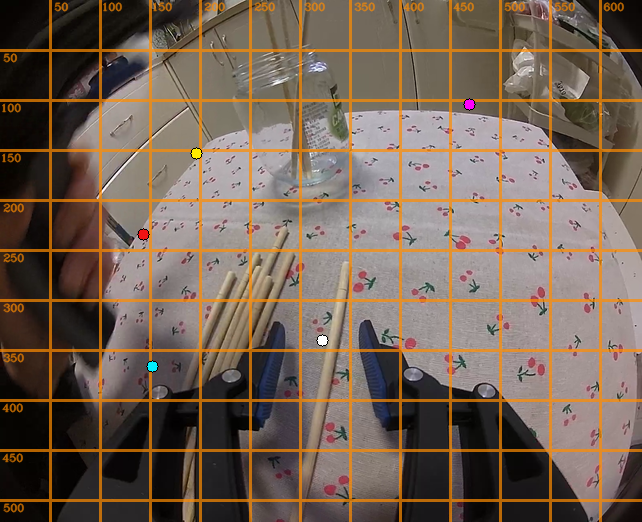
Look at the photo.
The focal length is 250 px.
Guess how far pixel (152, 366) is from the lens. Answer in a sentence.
From where the picture was taken, pixel (152, 366) is about 14.7 cm away.
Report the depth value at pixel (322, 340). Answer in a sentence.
Pixel (322, 340) is at a depth of 13.2 cm.
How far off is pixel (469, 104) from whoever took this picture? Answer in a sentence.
The camera sees pixel (469, 104) at a depth of 61.3 cm.
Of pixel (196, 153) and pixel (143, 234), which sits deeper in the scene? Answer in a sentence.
Comparing pixel (143, 234) and pixel (196, 153), the more distant object is pixel (196, 153).
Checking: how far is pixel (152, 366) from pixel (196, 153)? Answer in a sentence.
The segment joining pixel (152, 366) and pixel (196, 153) has a length of 135.2 cm.
